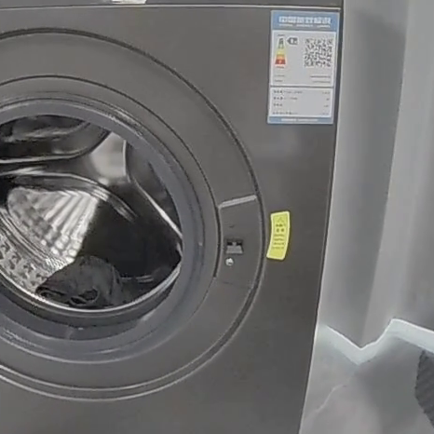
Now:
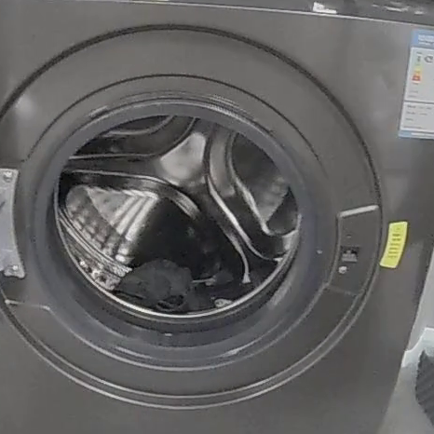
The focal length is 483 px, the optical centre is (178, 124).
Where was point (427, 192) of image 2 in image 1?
[308, 179]
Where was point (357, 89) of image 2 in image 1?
[219, 78]
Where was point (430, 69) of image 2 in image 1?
[296, 51]
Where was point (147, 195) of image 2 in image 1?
[81, 193]
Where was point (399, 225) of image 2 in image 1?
[281, 215]
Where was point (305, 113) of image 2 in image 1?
[170, 105]
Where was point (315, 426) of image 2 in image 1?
[229, 420]
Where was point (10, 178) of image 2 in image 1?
out of view
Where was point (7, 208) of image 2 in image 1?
out of view
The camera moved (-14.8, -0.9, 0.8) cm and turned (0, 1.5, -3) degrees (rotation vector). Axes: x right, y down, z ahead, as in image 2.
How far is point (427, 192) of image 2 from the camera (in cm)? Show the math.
Same point in image 1: (308, 179)
Lens distortion: too large to triangulate
Estimated depth: about 48.1 cm
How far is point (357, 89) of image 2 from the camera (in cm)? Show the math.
Same point in image 1: (219, 78)
Lens distortion: too large to triangulate
Estimated depth: about 46.1 cm
